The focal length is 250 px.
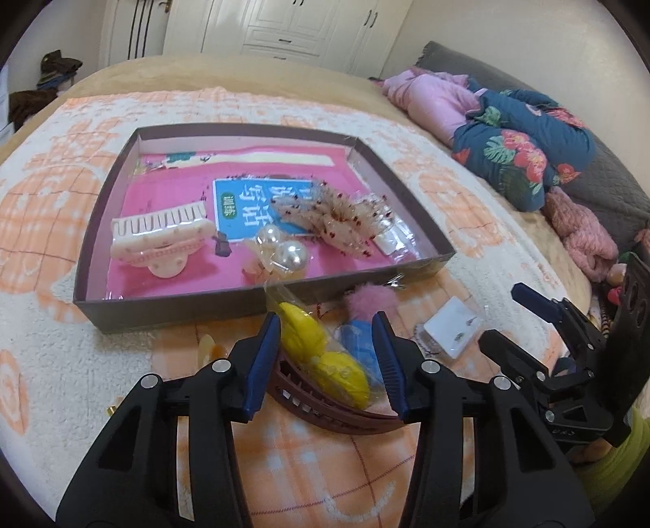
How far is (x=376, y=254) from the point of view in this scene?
0.767 feet

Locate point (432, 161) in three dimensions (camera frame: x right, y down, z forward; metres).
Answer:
(0.245, -0.222, 0.499)

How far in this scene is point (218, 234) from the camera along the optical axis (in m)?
0.190

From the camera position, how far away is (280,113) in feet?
1.293

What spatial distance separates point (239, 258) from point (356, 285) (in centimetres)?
8.9

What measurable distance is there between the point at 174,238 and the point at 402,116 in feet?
3.123

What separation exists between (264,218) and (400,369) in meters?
0.177

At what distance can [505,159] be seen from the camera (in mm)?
524

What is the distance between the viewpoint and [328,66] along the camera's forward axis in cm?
209.4

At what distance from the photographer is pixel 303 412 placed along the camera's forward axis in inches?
4.65

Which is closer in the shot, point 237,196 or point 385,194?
point 237,196

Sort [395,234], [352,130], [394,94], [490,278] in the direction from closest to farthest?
[395,234], [490,278], [352,130], [394,94]

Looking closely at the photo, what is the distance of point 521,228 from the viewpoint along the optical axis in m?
0.457

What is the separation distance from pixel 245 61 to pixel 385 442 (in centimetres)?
135.2

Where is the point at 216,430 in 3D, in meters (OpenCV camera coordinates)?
(-0.027, 0.043, 0.047)

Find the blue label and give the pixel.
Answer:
(260, 203)

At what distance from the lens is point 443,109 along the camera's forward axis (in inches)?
27.16

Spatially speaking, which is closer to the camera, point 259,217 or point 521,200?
point 259,217
